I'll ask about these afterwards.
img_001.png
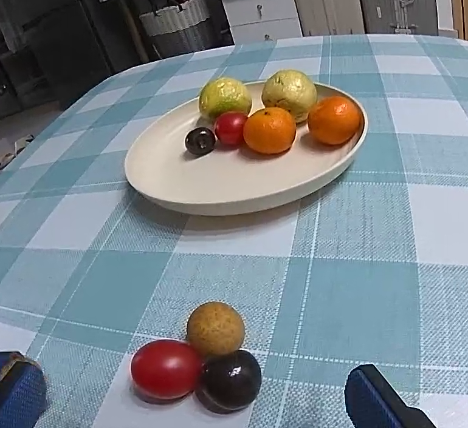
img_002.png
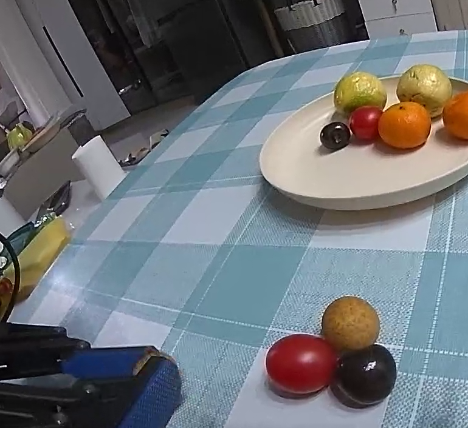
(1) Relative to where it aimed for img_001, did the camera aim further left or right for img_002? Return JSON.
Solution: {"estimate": "left"}
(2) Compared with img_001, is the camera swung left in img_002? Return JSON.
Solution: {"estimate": "yes"}
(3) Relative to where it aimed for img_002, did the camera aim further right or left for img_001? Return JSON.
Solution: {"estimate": "right"}
